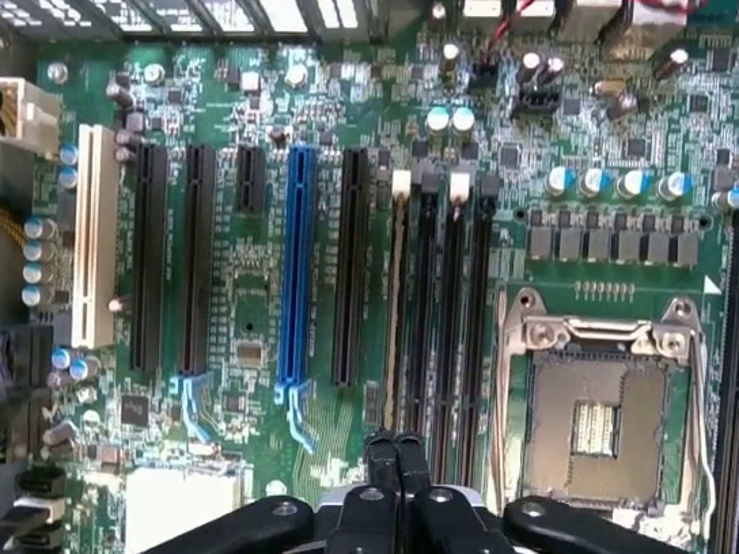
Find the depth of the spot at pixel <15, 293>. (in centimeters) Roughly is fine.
21
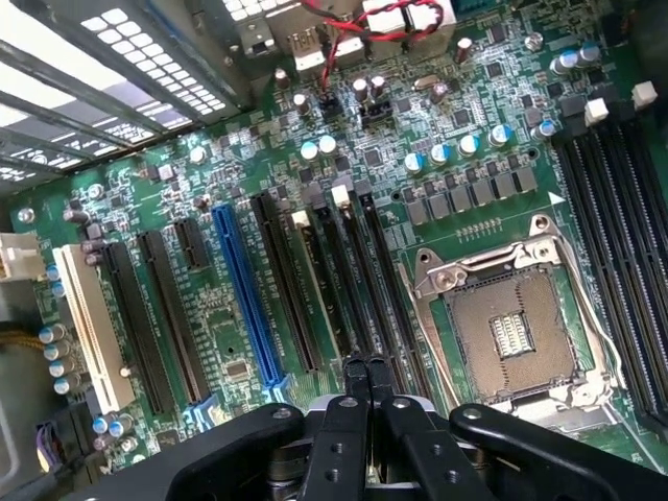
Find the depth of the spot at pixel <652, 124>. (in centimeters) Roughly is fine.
19
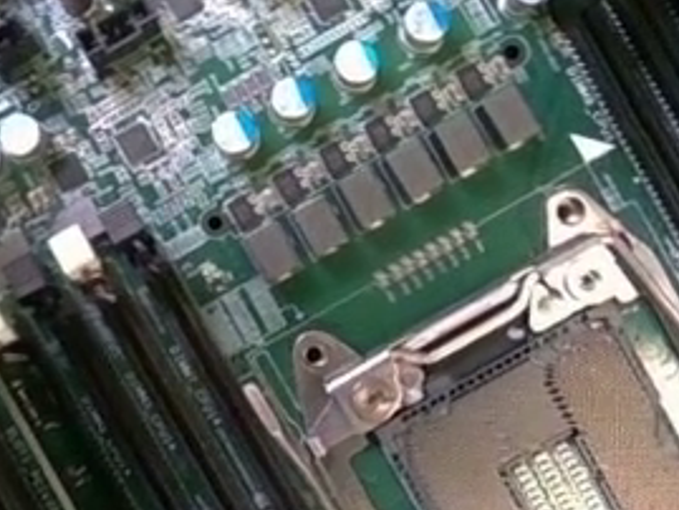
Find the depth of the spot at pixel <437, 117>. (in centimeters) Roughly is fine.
20
